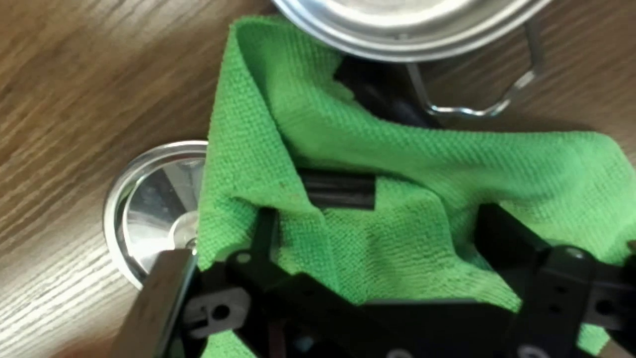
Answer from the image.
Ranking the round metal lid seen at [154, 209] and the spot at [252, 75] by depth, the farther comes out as the round metal lid seen at [154, 209].
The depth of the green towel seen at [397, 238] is 153 mm.
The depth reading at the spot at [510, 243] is 135 mm.
